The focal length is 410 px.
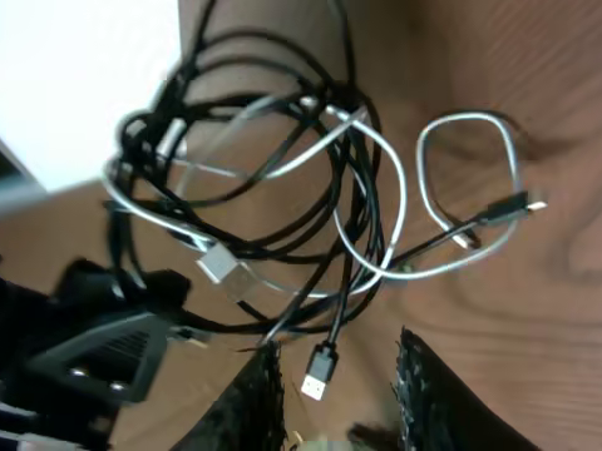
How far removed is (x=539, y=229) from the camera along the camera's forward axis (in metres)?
0.205

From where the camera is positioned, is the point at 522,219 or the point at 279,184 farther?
the point at 279,184

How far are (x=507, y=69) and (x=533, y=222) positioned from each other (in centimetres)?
8.0

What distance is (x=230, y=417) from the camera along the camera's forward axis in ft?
0.211

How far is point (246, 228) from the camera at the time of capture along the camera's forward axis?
2.662 ft

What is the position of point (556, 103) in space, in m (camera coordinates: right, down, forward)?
(0.114, -0.054, 0.173)

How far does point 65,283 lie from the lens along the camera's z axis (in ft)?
0.783

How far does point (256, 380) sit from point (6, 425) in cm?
19.9

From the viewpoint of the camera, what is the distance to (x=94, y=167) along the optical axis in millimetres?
1012

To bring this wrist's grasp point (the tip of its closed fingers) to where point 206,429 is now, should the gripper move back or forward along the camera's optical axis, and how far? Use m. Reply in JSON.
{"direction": "back", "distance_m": 0.033}

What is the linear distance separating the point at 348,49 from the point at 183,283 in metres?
0.199

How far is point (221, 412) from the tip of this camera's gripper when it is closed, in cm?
3.4

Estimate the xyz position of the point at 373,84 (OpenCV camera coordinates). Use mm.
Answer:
(51, -99, 284)

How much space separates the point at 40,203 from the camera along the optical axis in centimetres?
101.9

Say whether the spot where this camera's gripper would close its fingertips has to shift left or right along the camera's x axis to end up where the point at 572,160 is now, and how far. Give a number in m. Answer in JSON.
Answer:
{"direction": "right", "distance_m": 0.118}

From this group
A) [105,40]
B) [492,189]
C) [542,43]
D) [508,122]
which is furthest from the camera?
[105,40]

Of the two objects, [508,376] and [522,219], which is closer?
[522,219]

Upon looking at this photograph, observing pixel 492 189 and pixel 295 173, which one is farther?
pixel 295 173

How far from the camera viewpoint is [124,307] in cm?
20.1

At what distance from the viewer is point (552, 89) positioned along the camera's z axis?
0.172m

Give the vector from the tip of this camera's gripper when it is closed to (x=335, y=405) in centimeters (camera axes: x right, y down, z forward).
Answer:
(5.8, 29.1, 63.7)

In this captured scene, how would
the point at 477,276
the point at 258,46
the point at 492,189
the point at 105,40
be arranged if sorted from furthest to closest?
the point at 105,40
the point at 258,46
the point at 477,276
the point at 492,189

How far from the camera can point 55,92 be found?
73.6cm

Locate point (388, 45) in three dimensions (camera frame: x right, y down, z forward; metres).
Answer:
(0.056, -0.115, 0.255)

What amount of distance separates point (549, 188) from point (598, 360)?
3.77 inches

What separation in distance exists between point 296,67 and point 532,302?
0.908 feet

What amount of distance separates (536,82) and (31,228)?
1110 mm
